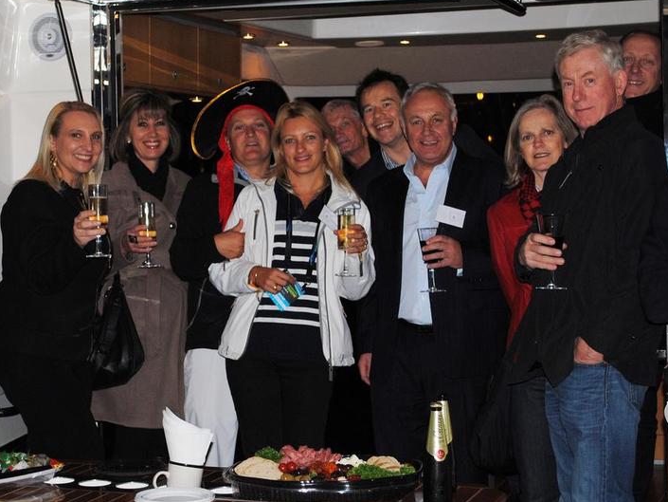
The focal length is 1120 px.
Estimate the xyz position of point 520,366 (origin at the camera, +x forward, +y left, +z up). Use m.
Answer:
(3.37, -0.56, -0.35)

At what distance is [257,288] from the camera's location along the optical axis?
391 cm

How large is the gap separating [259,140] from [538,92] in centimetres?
429

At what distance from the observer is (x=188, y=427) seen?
8.90 ft

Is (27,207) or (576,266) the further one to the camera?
(27,207)

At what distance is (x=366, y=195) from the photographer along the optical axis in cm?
438

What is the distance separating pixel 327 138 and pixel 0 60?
193 cm

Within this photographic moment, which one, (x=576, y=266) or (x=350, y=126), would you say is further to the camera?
(x=350, y=126)

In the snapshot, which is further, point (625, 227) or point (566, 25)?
point (566, 25)

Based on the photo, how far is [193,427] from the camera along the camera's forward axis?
2749 millimetres

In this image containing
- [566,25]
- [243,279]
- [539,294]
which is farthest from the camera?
[566,25]

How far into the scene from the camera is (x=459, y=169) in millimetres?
4153

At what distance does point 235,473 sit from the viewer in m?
2.69

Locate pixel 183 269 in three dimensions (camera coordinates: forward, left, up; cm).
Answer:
(420, 57, -7)

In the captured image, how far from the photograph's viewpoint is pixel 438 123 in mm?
4153

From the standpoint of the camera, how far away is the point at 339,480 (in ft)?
8.56

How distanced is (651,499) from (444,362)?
208cm

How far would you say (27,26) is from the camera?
5181 millimetres

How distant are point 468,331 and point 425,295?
0.21 m

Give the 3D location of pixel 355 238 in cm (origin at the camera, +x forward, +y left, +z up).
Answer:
(369, -7, 4)

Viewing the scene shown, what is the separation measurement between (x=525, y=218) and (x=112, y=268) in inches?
64.8

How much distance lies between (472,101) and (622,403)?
17.3 feet

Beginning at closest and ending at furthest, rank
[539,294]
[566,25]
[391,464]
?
[391,464]
[539,294]
[566,25]
